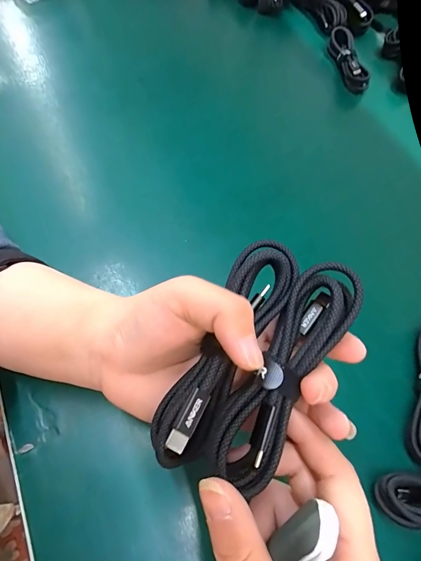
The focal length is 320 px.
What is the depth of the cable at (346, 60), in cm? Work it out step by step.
Endpoints: (333, 28), (362, 93)
Real size ≈ 9.8 cm
Size in pixels = sqrt((362 - 333)^2 + (93 - 28)^2) = 71 px
Distance = focal length * real size / size in pixels = 320 * 9.8 / 71 = 44.2 cm
